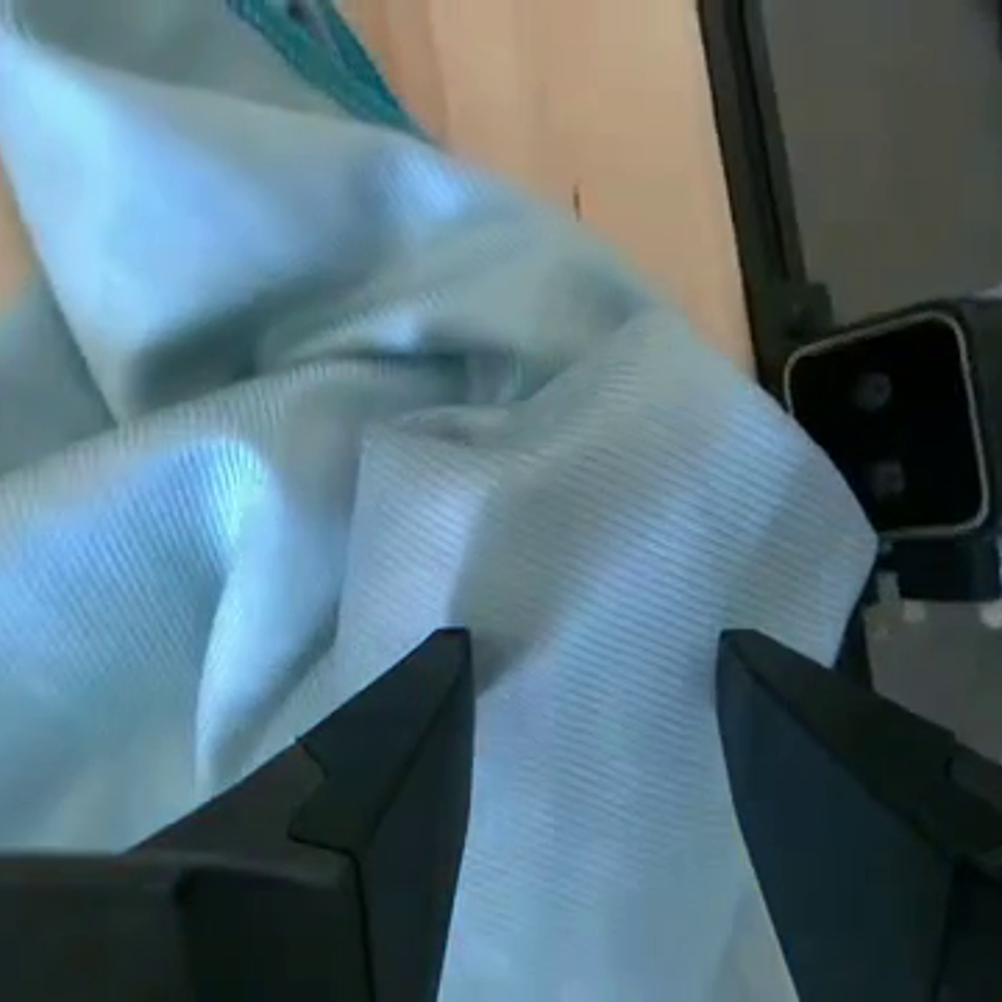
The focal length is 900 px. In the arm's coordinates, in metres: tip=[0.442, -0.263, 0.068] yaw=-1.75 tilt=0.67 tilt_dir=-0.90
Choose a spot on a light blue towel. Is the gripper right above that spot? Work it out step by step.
Light blue towel: at (577, 569)
Going straight down, the gripper lands at: (562, 665)
Offset right in the picture ~ 0.001 m
Offset up in the picture ~ 0.012 m
Picture right, in the arm's axes = (cos(yaw), sin(yaw)) = (cos(-1.75), sin(-1.75)) = (-0.178, -0.984)
Picture up, in the arm's axes = (-sin(yaw), cos(yaw)) = (0.984, -0.178)
Move = offset right * picture right + offset up * picture up = 0.001 * (-0.178, -0.984) + 0.012 * (0.984, -0.178) = (0.012, -0.003) m
Goal = tip + move = (0.442, -0.263) + (0.012, -0.003) = (0.454, -0.266) m
Length of the move = sqrt(0.012**2 + (-0.003)**2) = 0.012 m
Lined up (within 0.02 m)? 0.012 < 0.02, so yes
